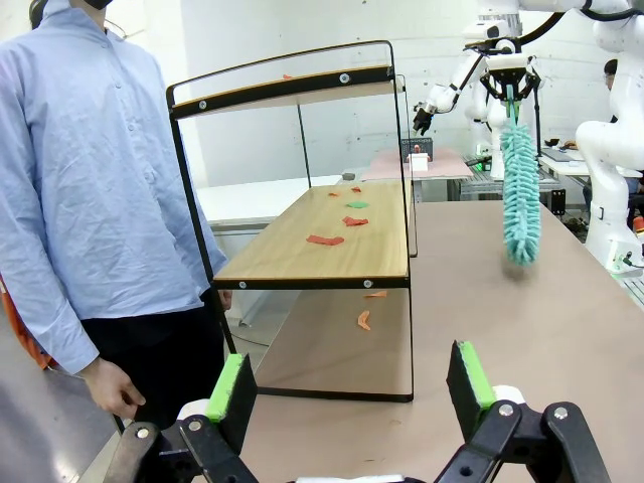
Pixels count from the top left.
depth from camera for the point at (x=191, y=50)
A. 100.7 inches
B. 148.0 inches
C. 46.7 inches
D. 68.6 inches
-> D
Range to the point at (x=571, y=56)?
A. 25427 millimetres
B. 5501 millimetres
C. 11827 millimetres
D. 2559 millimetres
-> D
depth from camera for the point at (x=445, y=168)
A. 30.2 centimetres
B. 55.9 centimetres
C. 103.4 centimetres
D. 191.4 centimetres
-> D
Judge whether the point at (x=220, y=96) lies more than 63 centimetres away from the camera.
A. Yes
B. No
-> B
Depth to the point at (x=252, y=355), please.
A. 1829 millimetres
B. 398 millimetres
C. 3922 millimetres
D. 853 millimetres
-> A
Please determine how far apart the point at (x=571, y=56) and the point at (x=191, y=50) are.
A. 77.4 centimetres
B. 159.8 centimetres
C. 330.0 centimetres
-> C
